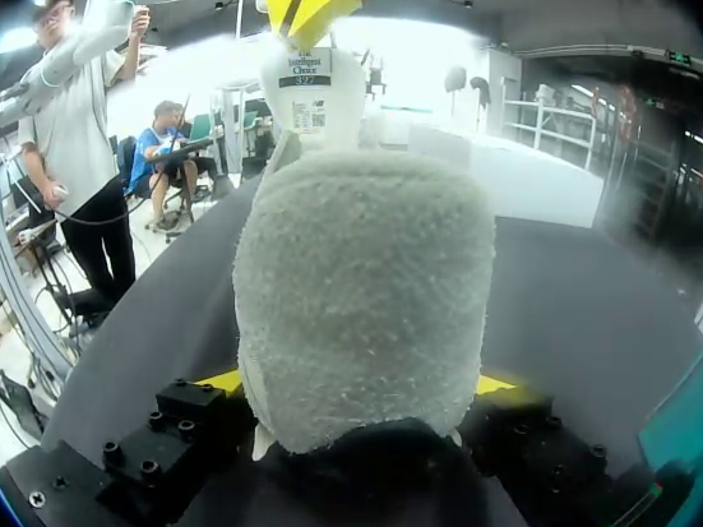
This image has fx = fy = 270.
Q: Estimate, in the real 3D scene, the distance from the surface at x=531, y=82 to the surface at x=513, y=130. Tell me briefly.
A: ~1.07 meters
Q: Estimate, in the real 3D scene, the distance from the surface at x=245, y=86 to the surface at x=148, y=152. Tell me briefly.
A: ~0.96 meters
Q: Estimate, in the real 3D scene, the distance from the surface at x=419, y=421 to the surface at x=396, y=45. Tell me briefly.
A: ~4.78 meters
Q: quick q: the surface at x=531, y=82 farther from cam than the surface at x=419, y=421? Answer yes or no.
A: yes
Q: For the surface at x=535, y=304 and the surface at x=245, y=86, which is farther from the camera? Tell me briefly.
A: The surface at x=245, y=86 is the more distant one.
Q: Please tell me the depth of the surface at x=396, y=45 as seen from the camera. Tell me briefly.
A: I'd say 3.21 meters.
